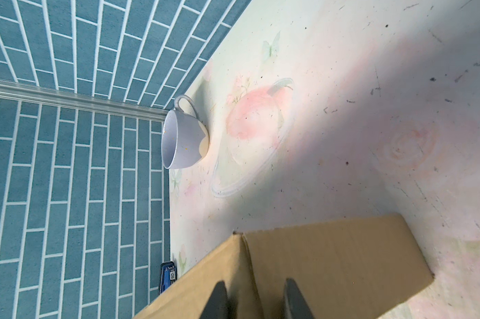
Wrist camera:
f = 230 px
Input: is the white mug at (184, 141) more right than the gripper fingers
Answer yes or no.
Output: no
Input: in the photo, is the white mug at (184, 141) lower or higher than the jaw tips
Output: In the photo, the white mug at (184, 141) appears higher than the jaw tips.
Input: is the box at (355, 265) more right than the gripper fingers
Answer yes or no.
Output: yes
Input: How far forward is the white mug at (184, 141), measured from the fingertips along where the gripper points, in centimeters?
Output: 36.6 cm.
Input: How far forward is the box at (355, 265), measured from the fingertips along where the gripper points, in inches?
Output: Close to 1.1 in.
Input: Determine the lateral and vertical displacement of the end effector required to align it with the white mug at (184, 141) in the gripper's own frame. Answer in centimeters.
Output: You'd move 13.7 cm to the left and 9.2 cm down.
